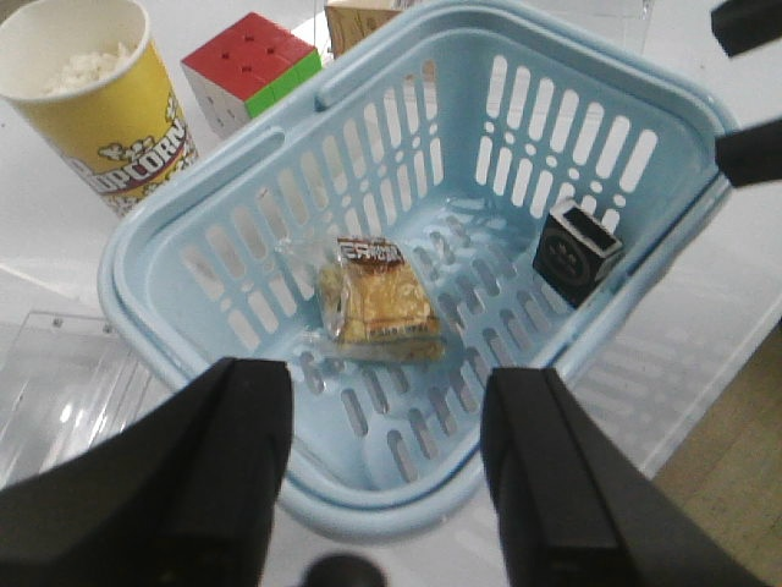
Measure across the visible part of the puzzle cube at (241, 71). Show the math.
True size: about 11.0 cm
Edges: (198, 103), (293, 34)
Apparent size = sqrt((293 - 198)^2 + (103 - 34)^2) = 117 px
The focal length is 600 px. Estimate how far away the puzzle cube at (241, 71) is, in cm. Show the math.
Depth = focal length * true size / apparent size = 600 * 11.0 / 117 = 56.4 cm
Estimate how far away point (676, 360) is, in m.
0.453
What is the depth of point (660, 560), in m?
0.067
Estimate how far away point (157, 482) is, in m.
0.076
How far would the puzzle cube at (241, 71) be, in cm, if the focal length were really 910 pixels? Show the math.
Depth = focal length * true size / apparent size = 910 * 11.0 / 117 = 85.6 cm
